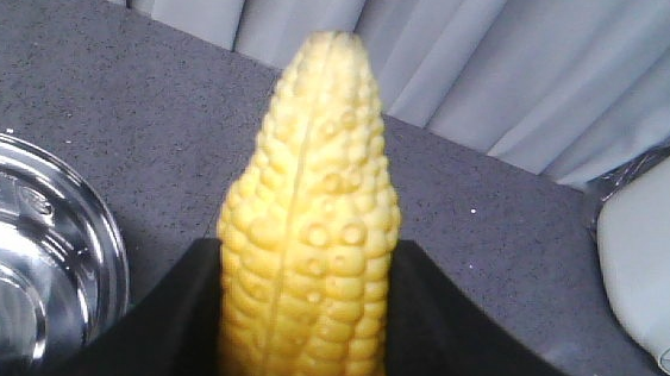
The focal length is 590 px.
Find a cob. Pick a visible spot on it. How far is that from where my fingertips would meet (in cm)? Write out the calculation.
Where the fingertips would meet: pixel (306, 281), depth ≈ 12.0 cm
Cob: pixel (308, 226), depth ≈ 10.6 cm
Ahead = object depth - fingertip depth = 10.6 - 12.0 = -1.4 cm
Right of the fingertips ≈ 0.0 cm
Down from the fingertips ≈ -1.3 cm
Total distance = √(ahead² + right² + down²) = √((-1.4)² + 0.0² + (-1.3)²) = 1.9 cm
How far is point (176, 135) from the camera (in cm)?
58.7
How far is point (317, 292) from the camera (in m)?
0.105
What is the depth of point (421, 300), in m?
0.092
